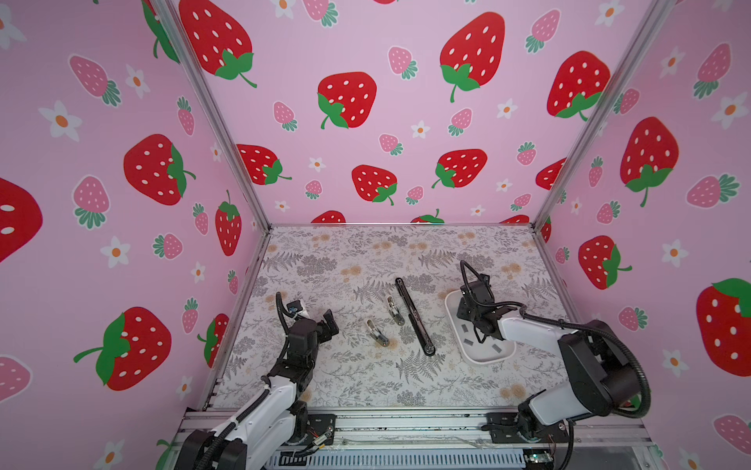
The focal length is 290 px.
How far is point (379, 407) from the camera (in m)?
0.802
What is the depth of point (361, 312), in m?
0.980
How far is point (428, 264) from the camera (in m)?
1.109
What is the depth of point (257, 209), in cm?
117.1
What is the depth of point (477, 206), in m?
1.211
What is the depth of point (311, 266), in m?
1.104
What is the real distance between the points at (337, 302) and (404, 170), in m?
0.544
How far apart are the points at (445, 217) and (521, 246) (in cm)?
33.2
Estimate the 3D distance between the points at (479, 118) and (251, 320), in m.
1.008
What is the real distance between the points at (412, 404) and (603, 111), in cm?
104.3
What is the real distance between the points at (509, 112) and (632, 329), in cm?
73.1
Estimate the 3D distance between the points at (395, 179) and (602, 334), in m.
0.823
